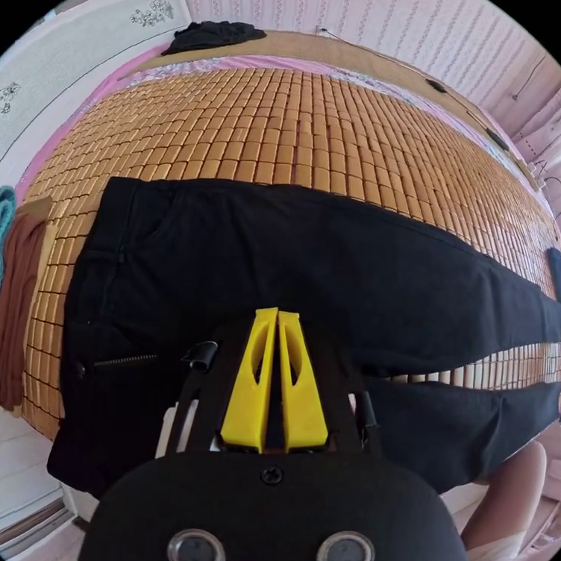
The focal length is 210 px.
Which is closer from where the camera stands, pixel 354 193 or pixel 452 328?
pixel 452 328

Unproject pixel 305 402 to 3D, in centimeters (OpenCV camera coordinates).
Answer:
(0.9, 4.3, 6.6)

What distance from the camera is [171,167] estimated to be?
0.799 feet

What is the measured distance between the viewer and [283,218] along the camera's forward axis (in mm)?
206

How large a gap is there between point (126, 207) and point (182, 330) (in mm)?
159

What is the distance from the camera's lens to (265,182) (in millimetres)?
241

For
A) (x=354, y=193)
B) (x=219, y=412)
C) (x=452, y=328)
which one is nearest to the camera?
(x=219, y=412)

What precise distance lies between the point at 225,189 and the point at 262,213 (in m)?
0.052

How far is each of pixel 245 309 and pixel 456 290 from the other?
253mm

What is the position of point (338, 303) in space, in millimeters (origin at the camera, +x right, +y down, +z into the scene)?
(52, 20, 184)

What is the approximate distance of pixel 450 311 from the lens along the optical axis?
19.6 centimetres

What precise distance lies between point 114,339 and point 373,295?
0.242 metres

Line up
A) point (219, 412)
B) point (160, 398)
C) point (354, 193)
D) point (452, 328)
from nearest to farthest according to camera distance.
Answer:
point (219, 412)
point (160, 398)
point (452, 328)
point (354, 193)

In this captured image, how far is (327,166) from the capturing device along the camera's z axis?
260 mm

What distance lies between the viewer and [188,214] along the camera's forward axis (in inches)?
7.78

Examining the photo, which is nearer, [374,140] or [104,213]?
[104,213]

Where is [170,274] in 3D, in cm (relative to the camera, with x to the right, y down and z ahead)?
(-9.9, -0.8, 17.6)

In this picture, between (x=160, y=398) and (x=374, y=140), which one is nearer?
(x=160, y=398)

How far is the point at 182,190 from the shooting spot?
0.209 meters

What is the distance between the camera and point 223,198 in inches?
8.19

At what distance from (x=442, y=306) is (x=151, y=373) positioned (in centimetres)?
30.1

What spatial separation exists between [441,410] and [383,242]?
0.622 ft

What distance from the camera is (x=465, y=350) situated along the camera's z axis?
183 mm
